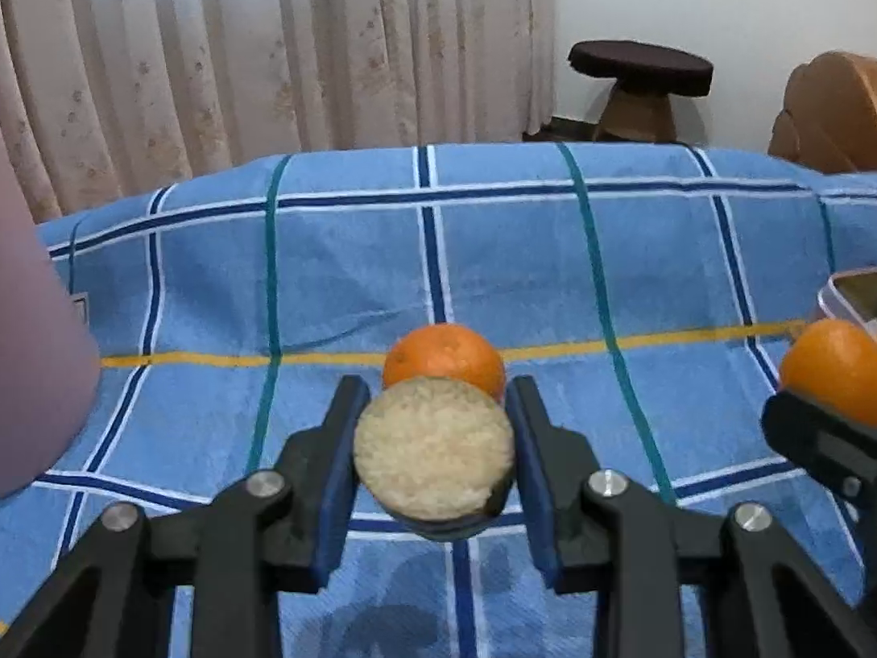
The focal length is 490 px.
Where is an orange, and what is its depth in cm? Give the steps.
Location: (443, 349)
Edge pixels: (389, 352), (503, 366)
Span in pixels = √((503 − 389)² + (366 − 352)²) = 115 px
Physical span ≈ 4.4 cm
Distance from the camera = focal length × physical span / span in pixels = 490 × 4.4 / 115 = 18.7 cm
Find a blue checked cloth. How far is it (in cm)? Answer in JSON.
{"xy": [229, 313], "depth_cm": 23.2}
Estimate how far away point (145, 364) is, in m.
0.220
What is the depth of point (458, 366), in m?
0.176
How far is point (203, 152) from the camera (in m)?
0.920
